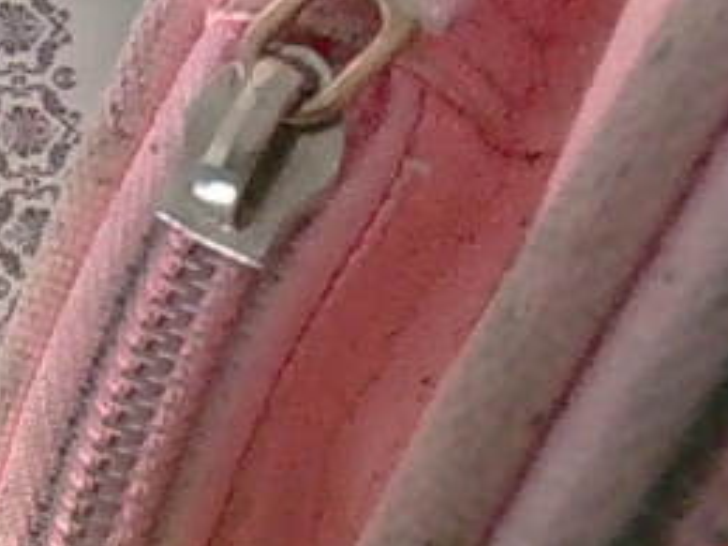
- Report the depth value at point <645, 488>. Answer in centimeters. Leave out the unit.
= 5.5
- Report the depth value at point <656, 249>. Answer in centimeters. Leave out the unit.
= 5.7
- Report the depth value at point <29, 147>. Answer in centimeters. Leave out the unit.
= 64.2
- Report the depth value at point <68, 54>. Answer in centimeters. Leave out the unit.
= 65.6
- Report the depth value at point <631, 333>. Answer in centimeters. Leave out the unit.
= 5.6
